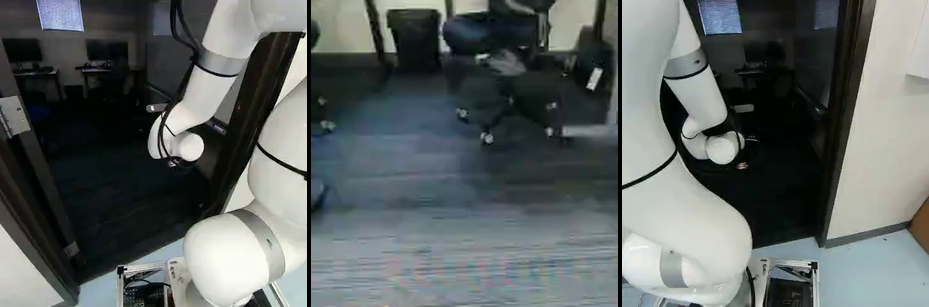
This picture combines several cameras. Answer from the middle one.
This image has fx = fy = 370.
Seen from the camera, the bin at (416, 37) lies at a depth of 2.97 meters.
The scene depth at the spot at (472, 23) is 2.06 meters.
The spot at (331, 125) sits 2.31 meters from the camera.
